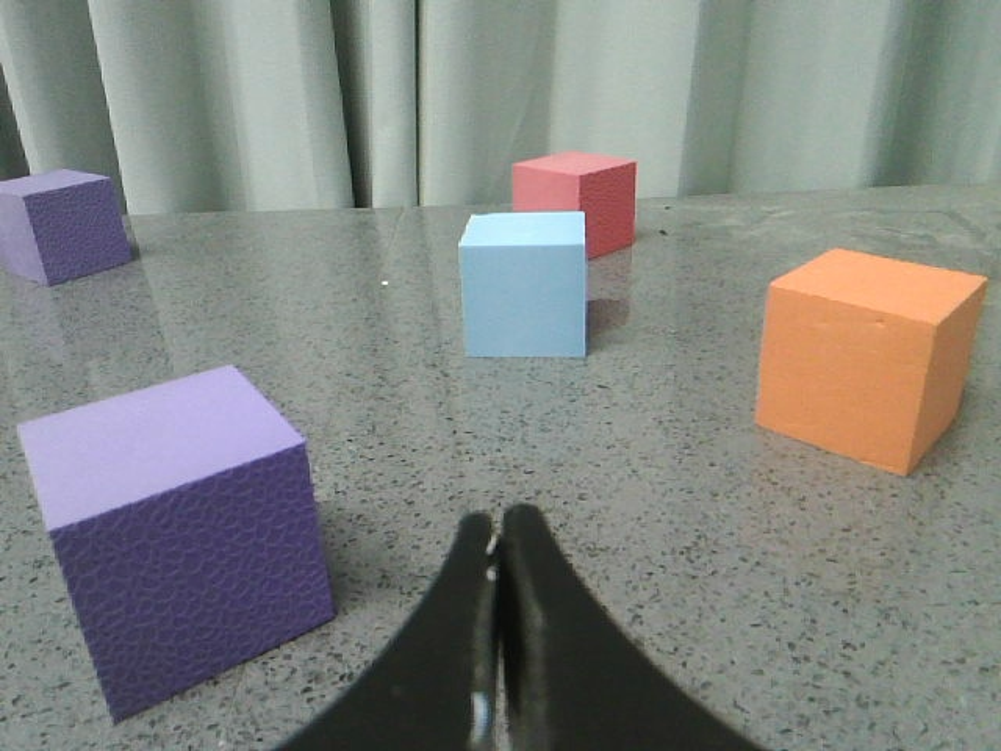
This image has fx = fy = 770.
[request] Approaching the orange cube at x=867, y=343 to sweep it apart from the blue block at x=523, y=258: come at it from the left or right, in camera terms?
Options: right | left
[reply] left
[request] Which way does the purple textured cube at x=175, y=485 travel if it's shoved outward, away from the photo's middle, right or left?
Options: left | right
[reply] left
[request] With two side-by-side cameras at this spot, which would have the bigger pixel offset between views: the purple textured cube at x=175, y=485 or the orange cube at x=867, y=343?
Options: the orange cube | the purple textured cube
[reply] the purple textured cube
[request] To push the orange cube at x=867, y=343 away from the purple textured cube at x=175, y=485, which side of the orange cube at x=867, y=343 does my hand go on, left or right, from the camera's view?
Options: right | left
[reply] left
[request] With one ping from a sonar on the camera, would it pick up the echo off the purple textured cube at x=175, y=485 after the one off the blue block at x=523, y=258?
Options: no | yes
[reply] no
